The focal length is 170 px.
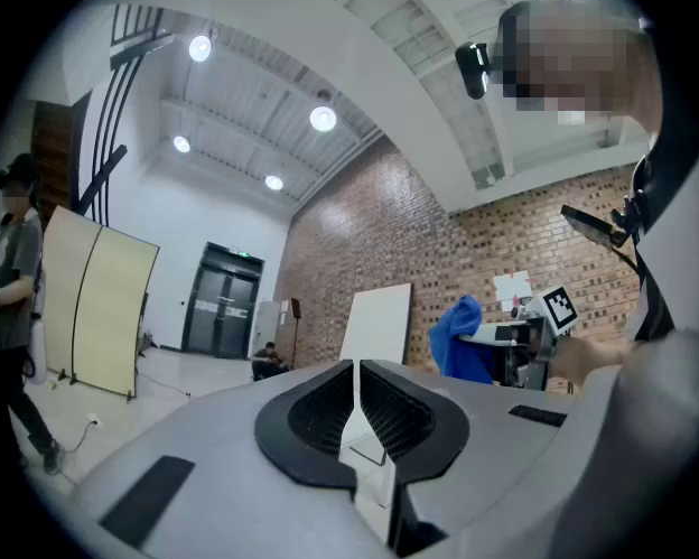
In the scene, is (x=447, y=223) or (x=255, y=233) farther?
(x=255, y=233)

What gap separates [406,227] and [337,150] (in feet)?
13.552

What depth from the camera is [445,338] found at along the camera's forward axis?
0.217 metres

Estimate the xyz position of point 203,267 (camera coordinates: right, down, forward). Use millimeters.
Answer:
(-4495, -365, 4337)

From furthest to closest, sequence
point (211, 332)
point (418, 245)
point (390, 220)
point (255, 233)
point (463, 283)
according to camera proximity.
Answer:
point (255, 233)
point (211, 332)
point (390, 220)
point (418, 245)
point (463, 283)

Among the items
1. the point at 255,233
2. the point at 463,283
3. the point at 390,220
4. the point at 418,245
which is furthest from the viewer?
the point at 255,233

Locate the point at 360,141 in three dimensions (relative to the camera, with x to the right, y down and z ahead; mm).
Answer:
(254, -3714, 3816)

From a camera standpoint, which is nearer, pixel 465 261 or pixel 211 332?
pixel 465 261

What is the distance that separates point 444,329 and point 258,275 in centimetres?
619.6

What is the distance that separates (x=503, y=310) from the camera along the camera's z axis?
1.123 meters

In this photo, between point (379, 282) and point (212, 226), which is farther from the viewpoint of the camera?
point (212, 226)

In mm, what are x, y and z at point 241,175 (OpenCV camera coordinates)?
(-4070, -3870, 5177)

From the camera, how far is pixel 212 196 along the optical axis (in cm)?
459.1

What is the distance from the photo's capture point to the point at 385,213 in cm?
255.7

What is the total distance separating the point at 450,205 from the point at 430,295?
1034 millimetres

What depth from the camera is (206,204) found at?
14.613 feet

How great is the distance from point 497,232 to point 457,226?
442mm

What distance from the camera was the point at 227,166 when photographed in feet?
15.827

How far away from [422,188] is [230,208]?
6054 mm

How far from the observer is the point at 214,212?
15.181 feet

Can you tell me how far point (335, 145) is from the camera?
14.008 feet

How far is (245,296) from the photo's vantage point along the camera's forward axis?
5126 millimetres

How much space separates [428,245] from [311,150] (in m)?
4.958
